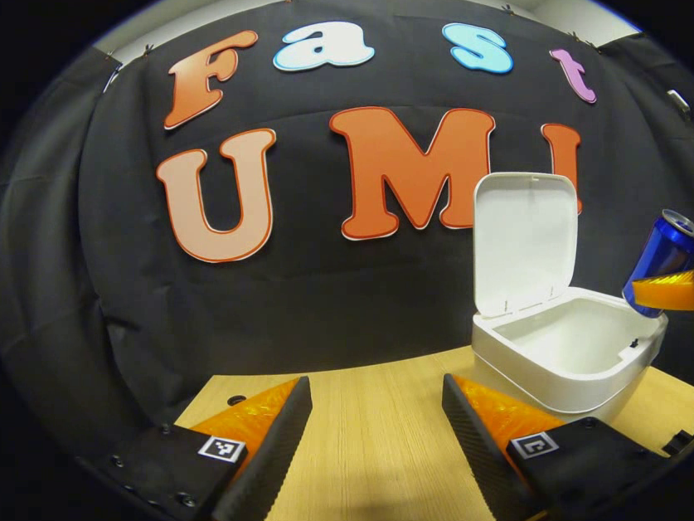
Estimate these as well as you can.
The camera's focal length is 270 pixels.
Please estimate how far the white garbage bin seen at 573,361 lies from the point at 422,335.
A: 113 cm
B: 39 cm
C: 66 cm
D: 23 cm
B
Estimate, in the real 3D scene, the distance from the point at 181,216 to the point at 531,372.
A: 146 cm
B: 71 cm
B
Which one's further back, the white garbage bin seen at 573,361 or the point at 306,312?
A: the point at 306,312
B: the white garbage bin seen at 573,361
A
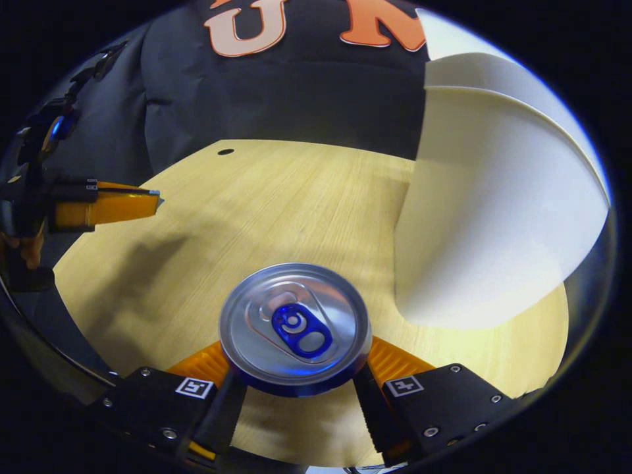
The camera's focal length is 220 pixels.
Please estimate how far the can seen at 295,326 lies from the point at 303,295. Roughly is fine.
2 cm.
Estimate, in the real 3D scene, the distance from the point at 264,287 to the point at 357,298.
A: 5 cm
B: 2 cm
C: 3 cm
A
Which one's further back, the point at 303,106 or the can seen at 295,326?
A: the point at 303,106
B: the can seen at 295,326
A
